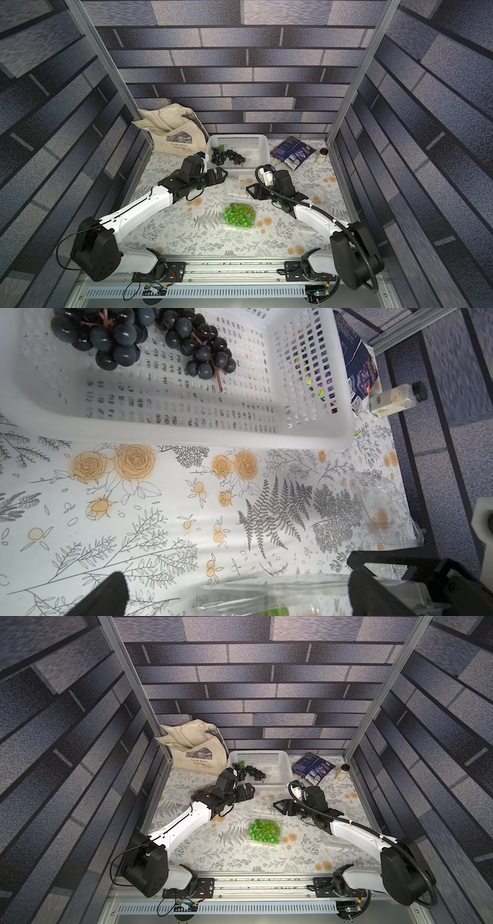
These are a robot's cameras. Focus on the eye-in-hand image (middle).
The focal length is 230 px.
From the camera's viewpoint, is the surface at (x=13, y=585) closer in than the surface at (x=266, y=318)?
Yes

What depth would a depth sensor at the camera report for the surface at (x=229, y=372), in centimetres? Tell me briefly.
The surface at (x=229, y=372) appears at a camera distance of 29.9 centimeters.

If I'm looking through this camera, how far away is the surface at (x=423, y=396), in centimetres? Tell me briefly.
Seen from the camera, the surface at (x=423, y=396) lies at a depth of 49.9 centimeters.

